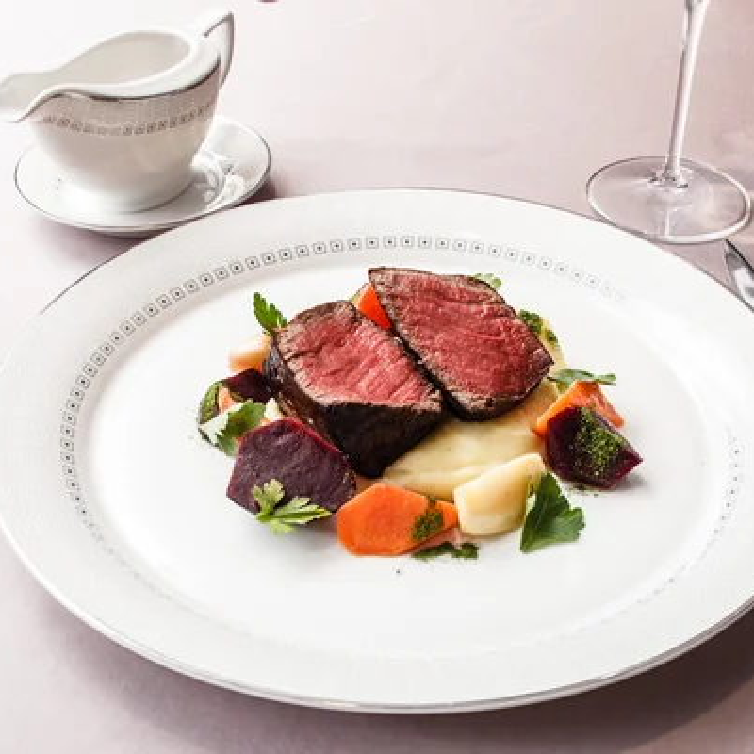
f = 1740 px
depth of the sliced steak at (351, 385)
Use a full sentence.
The estimated depth of the sliced steak at (351, 385) from the camera is 654 millimeters.
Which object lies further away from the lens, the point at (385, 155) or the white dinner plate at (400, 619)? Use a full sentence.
Given the point at (385, 155) and the white dinner plate at (400, 619), the farther one from the lens is the point at (385, 155).
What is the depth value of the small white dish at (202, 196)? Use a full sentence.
The small white dish at (202, 196) sits 805 millimeters from the camera.
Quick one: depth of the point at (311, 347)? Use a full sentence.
From the viewpoint of this photo, the point at (311, 347) is 666 millimeters away.
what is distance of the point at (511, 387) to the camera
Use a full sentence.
The camera depth at the point at (511, 387) is 657 millimeters.
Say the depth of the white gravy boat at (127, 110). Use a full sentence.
Measured from the camera, the white gravy boat at (127, 110) is 746 millimeters away.
